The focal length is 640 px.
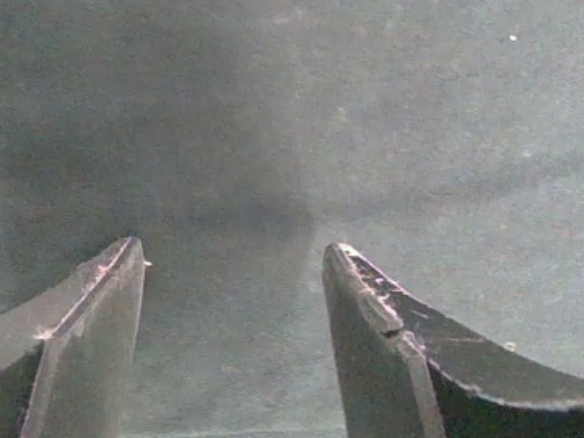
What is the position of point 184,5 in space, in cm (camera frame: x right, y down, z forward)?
(-2.5, -5.0, 14.4)

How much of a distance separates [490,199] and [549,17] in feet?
0.183

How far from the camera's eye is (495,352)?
8.5cm

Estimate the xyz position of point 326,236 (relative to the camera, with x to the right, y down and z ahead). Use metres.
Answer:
(0.009, 0.005, 0.170)

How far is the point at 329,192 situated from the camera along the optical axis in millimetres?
168

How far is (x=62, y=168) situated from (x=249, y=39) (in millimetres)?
54

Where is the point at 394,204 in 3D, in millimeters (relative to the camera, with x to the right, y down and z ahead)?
(28, -4, 177)

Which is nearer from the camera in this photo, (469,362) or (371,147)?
(469,362)

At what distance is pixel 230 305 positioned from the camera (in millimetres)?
164

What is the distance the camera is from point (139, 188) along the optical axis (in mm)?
149

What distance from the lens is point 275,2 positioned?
6.00 inches

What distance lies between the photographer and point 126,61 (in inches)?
5.56

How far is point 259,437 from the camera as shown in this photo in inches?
7.06

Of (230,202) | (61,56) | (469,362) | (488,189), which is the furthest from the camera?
(488,189)

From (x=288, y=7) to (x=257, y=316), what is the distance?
0.260 ft

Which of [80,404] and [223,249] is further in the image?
[223,249]

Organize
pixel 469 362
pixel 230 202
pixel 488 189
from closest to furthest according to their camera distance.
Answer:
pixel 469 362, pixel 230 202, pixel 488 189

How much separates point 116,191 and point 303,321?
6.2 cm

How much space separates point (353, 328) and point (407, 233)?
6.9 cm

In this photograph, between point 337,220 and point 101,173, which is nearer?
point 101,173

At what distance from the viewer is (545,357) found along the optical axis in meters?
0.214

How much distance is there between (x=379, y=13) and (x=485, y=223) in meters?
0.069

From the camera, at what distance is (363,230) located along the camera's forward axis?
6.88 inches
